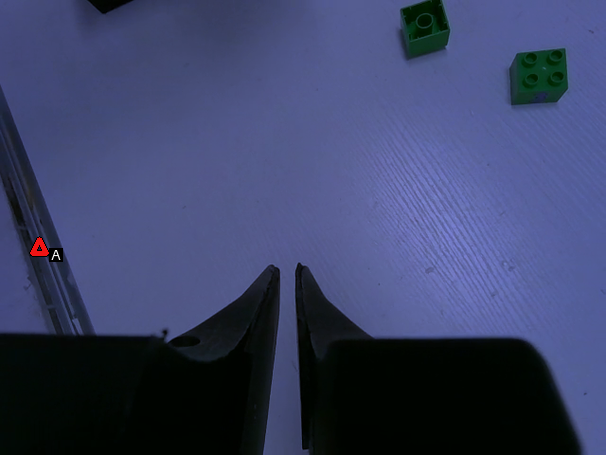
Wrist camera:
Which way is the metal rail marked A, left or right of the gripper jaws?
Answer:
left
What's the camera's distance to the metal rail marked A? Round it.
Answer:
15in
